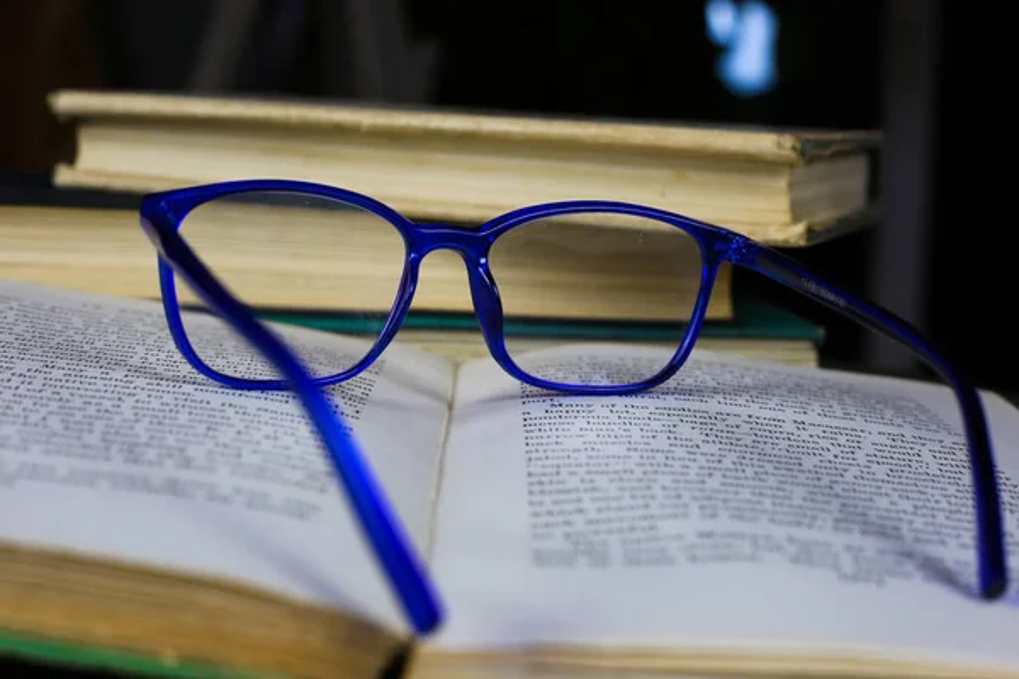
[request] How much distance lies between the closed book seen at (478, 158) and the blue eyeglasses seen at (495, 296), point to point? I need it in centimeters. Answer in JSON.
[reply] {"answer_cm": 3.5}
[request] Measure longest side of the blue eyeglasses seen at (495, 296). I need it in centimeters. Answer in JSON.
[reply] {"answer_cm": 19.5}
[request] real length of the closed book seen at (478, 158)? I need it in centimeters. Answer in JSON.
[reply] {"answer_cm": 20.5}
